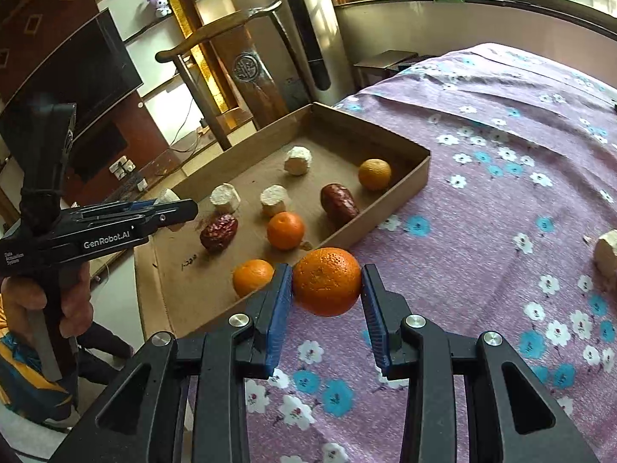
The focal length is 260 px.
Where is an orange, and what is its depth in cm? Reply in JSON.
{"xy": [326, 278], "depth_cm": 11.0}
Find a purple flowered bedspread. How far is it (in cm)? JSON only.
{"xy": [537, 170], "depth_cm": 22.1}
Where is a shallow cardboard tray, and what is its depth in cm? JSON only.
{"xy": [183, 284], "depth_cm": 23.1}
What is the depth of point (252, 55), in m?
0.734
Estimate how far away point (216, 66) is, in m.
1.669
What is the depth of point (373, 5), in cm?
139.7
